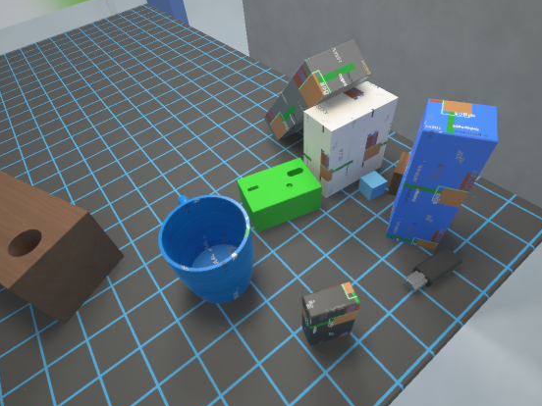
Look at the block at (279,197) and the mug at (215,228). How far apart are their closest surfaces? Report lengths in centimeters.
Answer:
2
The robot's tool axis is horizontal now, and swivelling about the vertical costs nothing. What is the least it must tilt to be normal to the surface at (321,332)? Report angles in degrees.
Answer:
0
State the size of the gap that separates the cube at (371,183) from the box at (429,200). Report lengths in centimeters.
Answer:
2
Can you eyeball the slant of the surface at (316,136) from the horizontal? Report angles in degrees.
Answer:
90
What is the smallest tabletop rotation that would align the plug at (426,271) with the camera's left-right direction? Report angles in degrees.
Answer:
32
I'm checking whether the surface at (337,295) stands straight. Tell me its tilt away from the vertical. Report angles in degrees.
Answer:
90
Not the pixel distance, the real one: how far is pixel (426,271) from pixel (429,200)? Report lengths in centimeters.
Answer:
6
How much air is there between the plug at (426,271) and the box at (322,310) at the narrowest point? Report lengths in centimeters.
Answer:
6
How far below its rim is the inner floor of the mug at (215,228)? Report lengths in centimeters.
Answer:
7
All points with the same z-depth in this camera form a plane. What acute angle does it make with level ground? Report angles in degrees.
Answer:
40
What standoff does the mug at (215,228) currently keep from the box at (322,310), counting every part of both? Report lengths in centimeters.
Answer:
5
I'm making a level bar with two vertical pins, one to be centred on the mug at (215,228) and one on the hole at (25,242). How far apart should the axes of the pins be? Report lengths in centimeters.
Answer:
15
